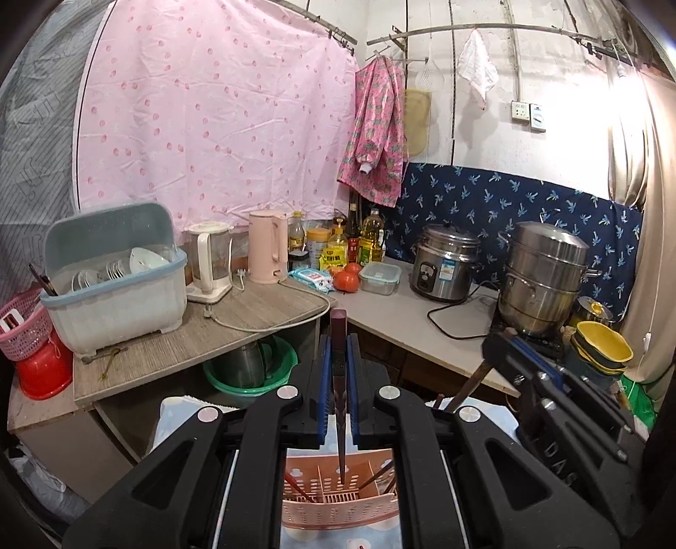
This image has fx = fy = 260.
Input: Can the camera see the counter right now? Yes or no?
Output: Yes
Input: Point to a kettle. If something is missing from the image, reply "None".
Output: (266, 247)
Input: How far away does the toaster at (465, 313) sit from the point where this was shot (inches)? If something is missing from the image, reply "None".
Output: None
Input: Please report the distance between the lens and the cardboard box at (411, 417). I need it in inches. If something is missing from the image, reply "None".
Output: None
